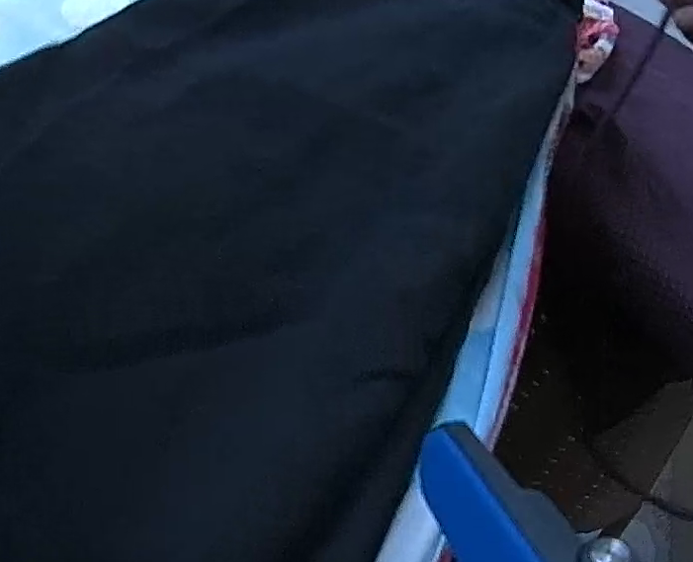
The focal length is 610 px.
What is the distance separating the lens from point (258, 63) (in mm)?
199

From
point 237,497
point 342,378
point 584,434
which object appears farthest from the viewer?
point 584,434

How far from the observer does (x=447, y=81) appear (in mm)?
223

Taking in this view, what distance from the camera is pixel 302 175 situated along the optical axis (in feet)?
0.582

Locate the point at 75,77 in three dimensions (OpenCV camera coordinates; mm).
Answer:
(-83, -65, 169)

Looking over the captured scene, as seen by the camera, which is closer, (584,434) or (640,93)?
(640,93)

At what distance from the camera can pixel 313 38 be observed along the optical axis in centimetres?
21.5

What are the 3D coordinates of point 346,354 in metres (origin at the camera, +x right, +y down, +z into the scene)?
(0.000, 0.018, 0.150)

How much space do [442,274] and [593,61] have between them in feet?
0.967

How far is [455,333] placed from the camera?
17.0 centimetres

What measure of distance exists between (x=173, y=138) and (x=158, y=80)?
0.091 feet

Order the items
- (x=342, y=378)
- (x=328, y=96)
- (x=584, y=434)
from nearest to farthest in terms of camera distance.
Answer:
(x=342, y=378) < (x=328, y=96) < (x=584, y=434)

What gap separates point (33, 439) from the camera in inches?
4.35

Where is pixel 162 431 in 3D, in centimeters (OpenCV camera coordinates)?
(-3.8, 3.3, 12.3)

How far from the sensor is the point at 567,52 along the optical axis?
0.276m

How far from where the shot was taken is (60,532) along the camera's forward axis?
0.102 m

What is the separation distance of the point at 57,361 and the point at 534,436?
426 mm

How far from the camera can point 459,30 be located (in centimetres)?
24.3

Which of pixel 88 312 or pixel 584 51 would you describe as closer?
pixel 88 312

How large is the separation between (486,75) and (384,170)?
81mm

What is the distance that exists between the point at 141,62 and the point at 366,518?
0.156 metres

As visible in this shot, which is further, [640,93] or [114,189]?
[640,93]

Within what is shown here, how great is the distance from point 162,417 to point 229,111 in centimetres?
10.2
